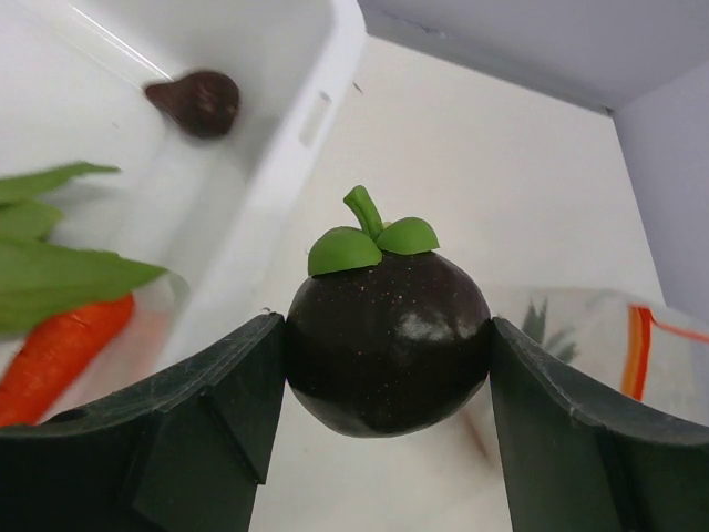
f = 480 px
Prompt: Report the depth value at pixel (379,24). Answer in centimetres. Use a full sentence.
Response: The camera is separated from pixel (379,24) by 53.5 centimetres.

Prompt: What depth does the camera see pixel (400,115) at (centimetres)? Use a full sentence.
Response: The range from the camera to pixel (400,115) is 51.1 centimetres.

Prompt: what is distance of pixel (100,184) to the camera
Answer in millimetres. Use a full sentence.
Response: The z-distance from the camera to pixel (100,184) is 333 millimetres.

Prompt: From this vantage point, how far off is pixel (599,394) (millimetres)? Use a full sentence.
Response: Pixel (599,394) has a depth from the camera of 82 millimetres.

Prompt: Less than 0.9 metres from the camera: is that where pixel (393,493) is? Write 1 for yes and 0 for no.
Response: 1

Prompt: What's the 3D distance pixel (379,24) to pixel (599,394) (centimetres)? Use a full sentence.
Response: The Euclidean distance from pixel (379,24) to pixel (599,394) measures 53.8 centimetres.

